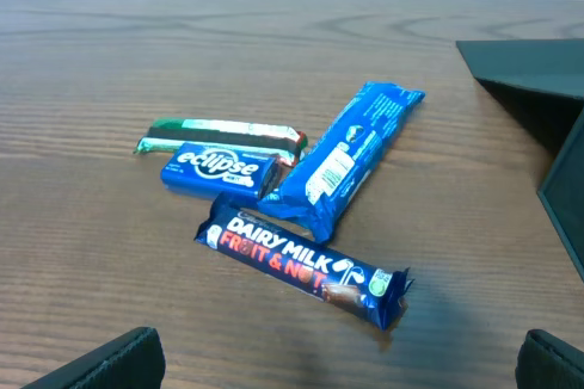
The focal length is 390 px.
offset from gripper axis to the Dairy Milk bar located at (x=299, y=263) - left by 2.3 centimeters, down by 5.9 centimeters
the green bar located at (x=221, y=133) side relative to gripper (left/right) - left
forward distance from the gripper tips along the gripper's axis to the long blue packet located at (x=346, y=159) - 18.0 centimeters
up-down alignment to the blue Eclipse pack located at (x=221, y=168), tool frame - down by 2.2 centimeters
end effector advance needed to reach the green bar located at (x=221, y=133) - 23.7 centimeters
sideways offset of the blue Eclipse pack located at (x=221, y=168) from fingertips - left by 8.3 centimeters
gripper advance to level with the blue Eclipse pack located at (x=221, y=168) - 19.5 centimeters
